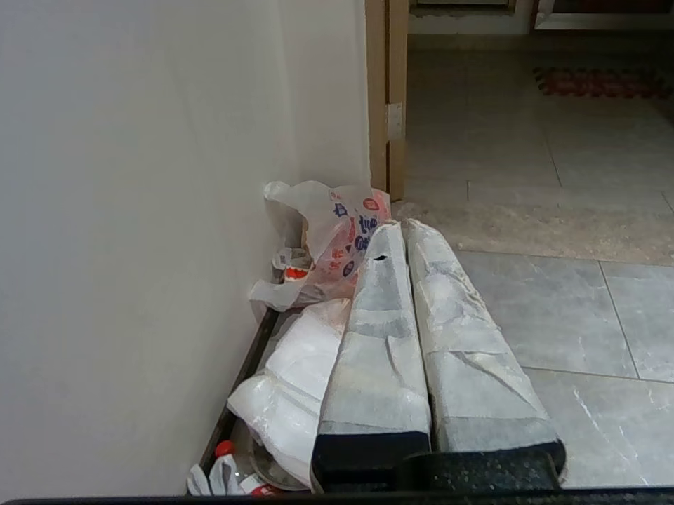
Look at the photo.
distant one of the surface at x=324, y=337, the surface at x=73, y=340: surface at x=324, y=337
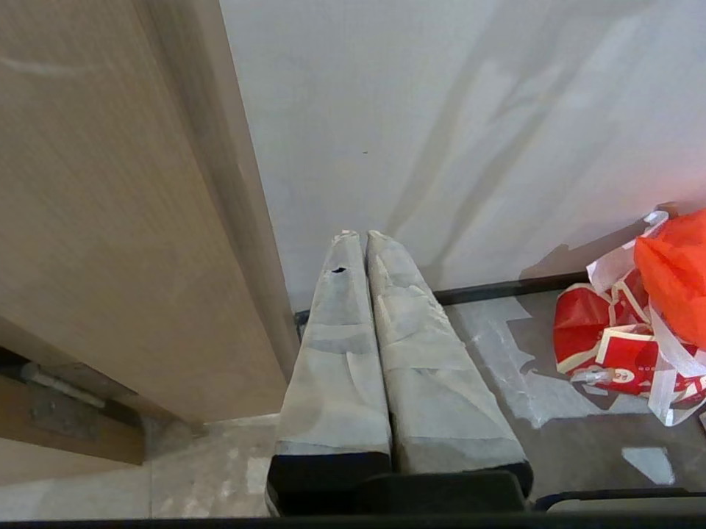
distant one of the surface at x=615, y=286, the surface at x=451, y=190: surface at x=615, y=286
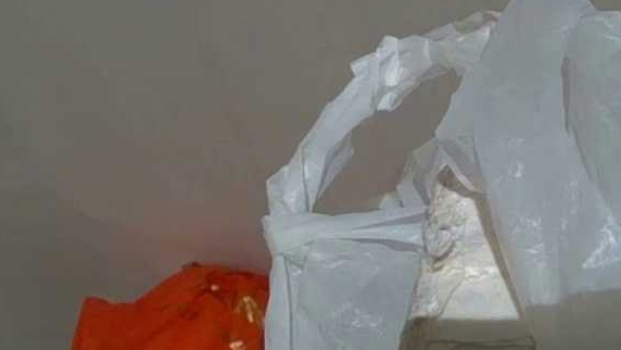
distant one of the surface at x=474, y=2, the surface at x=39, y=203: surface at x=39, y=203
